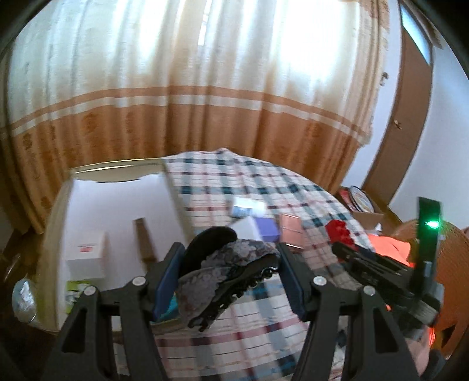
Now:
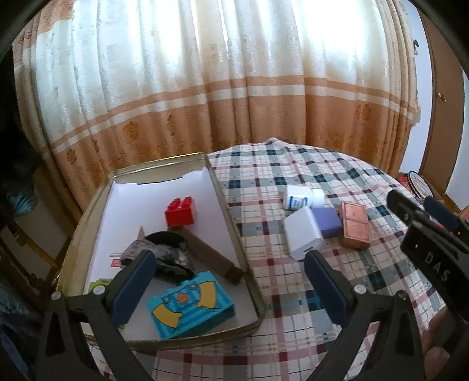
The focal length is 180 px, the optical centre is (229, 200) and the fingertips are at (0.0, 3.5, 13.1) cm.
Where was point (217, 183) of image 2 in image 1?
[173, 188]
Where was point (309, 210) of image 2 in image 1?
[252, 219]
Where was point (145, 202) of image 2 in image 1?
[104, 200]
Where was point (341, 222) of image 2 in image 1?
[279, 231]
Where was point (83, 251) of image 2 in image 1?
[52, 248]
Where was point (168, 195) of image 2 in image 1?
[125, 195]
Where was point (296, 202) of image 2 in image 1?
[240, 211]
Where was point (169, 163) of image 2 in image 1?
[129, 165]
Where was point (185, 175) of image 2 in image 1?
[142, 177]
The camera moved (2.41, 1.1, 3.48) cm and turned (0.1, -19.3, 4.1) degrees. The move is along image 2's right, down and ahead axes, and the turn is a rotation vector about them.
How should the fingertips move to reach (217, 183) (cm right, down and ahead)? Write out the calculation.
In image 1: (173, 188)
Lens distortion: too large to triangulate
Depth by eye ≈ 23.8 cm
Right of the camera = (x - centre x) * depth / focal length = (217 - 229) * 23.8 / 180 = -1.6 cm
Down from the camera = (y - centre y) * depth / focal length = (183 - 200) * 23.8 / 180 = -2.2 cm
Offset = (right, down, depth) - fingertips = (-1.6, -2.2, 23.8) - (0.0, 3.5, 13.1) = (-1.6, -5.7, 10.7) cm
Would closing now pinch that exact spot? no
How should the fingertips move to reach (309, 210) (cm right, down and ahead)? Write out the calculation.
In image 1: (252, 219)
Lens distortion: too large to triangulate
Depth by eye ≈ 19.7 cm
Right of the camera ≈ 9.6 cm
Down from the camera ≈ 1.2 cm
Offset = (right, down, depth) - fingertips = (9.6, 1.2, 19.7) - (0.0, 3.5, 13.1) = (9.6, -2.3, 6.6) cm
Would closing now pinch that exact spot? no
